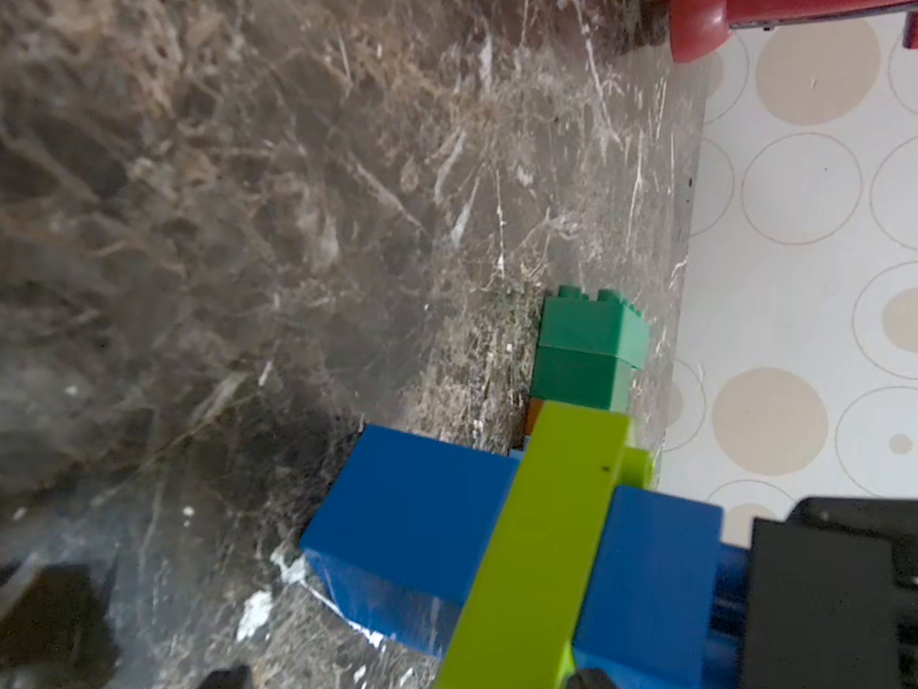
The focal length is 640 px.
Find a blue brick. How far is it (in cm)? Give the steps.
Position in the image: (402, 527)
Edges: (326, 498), (481, 560)
Size in pixels = √((481 - 326)² + (560 - 498)²) = 167 px
Physical size ≈ 3.6 cm
Depth = focal length × physical size / size in pixels = 640 × 3.6 / 167 = 13.8 cm
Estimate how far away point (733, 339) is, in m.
0.68
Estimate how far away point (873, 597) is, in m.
0.10
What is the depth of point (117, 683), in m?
0.10
